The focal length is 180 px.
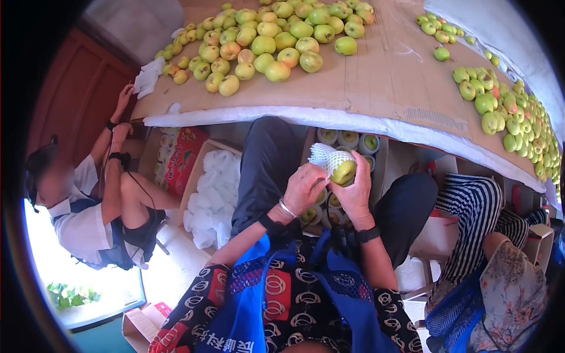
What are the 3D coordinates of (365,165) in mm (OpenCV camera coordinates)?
(138, -35, 358)

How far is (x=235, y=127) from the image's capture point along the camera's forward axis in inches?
36.09

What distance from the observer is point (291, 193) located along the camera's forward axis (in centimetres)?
35.2

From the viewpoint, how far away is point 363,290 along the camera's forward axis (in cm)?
24.0

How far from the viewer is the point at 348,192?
362 mm

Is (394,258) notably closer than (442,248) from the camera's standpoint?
Yes

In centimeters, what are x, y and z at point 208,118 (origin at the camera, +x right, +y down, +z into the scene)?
(-26.9, -19.0, 45.9)

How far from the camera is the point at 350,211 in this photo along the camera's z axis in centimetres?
36.5

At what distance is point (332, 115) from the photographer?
0.412 m

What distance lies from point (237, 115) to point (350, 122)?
0.973ft

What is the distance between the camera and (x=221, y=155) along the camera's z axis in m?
0.628

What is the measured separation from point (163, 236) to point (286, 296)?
1130 millimetres

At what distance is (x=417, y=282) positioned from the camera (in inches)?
26.63

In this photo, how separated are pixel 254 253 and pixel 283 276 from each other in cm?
6.8

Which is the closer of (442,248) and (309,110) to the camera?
(309,110)

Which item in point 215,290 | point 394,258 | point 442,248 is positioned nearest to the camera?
point 215,290

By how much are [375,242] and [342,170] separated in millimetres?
170

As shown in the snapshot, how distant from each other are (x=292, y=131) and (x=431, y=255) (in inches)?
34.13

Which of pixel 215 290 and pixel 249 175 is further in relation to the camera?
pixel 249 175

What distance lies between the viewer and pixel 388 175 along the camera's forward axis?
2.504 feet

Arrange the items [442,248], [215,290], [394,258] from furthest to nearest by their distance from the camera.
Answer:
1. [442,248]
2. [394,258]
3. [215,290]

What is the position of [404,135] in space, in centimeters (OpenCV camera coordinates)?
(25.9, -11.5, 38.2)

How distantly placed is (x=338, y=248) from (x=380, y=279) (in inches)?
4.74
